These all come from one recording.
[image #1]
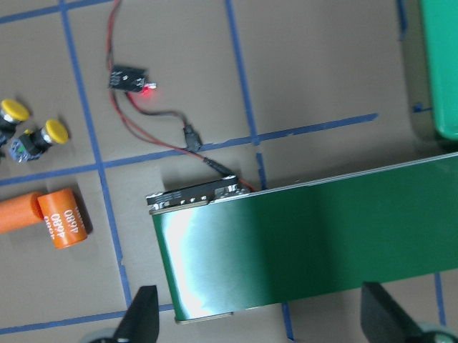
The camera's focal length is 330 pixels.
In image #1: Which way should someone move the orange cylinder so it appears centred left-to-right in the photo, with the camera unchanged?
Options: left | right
right
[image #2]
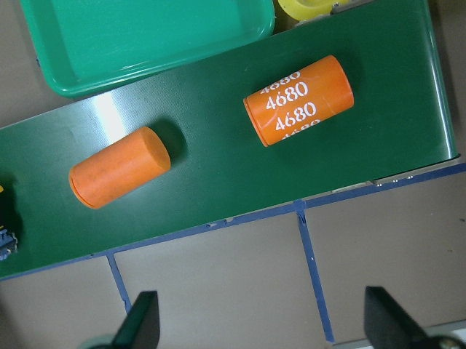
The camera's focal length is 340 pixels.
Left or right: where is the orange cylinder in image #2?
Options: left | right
right
